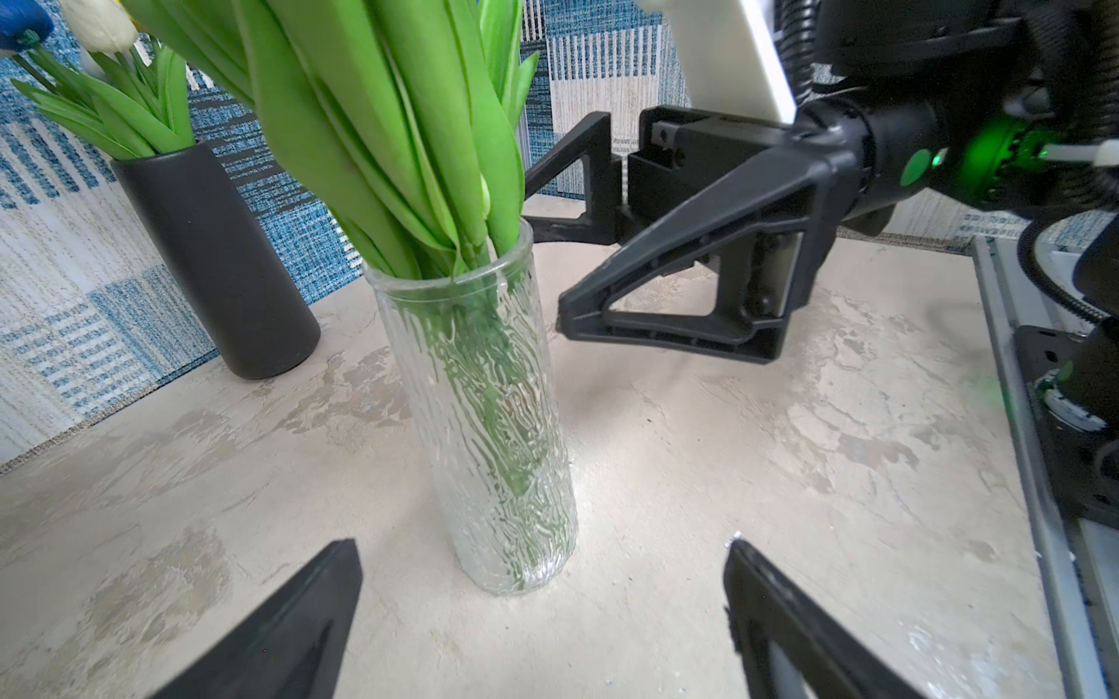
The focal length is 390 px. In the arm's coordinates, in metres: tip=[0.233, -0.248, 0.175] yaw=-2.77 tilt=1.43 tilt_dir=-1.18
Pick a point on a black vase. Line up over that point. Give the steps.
Black vase: pixel (200, 222)
Where the gripper would land: below the picture
Gap right in the picture ≈ -0.295 m
Gap up in the picture ≈ 0.292 m
Picture right, in the arm's axes = (cos(yaw), sin(yaw)) = (cos(-2.77), sin(-2.77)) = (-0.932, -0.363)
Picture up, in the arm's axes = (-sin(yaw), cos(yaw)) = (0.363, -0.932)
Move = gap right × picture right + gap up × picture up = -0.295 × (-0.932, -0.363) + 0.292 × (0.363, -0.932) = (0.381, -0.165) m
New position = tip + move = (0.233, -0.248) + (0.381, -0.165) = (0.614, -0.413) m
Length of the move = √(0.381² + (-0.165)²) = 0.415 m
Lined up to begin with (within 0.02 m)? 0.415 ≥ 0.02, so no
